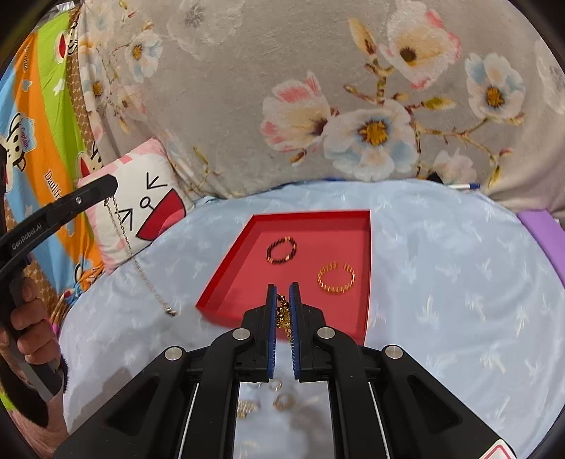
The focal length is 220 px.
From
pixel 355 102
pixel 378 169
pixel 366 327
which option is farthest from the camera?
pixel 378 169

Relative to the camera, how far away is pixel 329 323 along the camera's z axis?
0.28m

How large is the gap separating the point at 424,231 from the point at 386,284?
0.14 m

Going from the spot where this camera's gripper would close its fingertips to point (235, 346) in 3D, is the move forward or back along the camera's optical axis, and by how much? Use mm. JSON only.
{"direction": "back", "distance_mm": 59}

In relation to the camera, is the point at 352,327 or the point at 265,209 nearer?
the point at 352,327

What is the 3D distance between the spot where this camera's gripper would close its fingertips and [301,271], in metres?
0.25

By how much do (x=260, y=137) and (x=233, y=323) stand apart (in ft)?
1.41

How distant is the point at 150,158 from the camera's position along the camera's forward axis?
593mm

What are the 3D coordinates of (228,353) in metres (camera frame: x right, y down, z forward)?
(-0.019, 0.040, 0.066)

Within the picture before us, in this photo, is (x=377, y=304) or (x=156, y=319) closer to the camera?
(x=377, y=304)

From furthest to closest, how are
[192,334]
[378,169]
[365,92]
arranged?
[378,169]
[365,92]
[192,334]

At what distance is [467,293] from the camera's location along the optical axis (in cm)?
23.9

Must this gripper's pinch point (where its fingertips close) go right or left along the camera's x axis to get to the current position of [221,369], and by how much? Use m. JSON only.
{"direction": "left", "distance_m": 0.021}

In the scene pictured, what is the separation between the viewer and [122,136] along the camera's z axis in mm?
584

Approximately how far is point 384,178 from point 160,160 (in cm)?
68.7

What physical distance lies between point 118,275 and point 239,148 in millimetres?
516

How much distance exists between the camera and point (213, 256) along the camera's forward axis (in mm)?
472

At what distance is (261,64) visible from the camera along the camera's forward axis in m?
0.35

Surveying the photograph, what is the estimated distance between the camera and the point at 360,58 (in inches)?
11.31

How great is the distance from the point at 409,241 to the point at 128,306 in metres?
0.61

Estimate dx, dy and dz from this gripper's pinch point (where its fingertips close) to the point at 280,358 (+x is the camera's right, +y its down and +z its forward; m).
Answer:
(-0.006, 0.123, 0.129)

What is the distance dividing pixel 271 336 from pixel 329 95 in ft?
1.48

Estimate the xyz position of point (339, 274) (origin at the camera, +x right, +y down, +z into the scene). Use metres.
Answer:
(0.091, 0.059, 0.343)

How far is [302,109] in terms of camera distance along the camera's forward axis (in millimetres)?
418

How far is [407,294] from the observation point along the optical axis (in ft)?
0.91

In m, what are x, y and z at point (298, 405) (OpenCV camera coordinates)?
(0.017, 0.196, 0.200)

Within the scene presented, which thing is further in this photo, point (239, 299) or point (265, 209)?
point (265, 209)
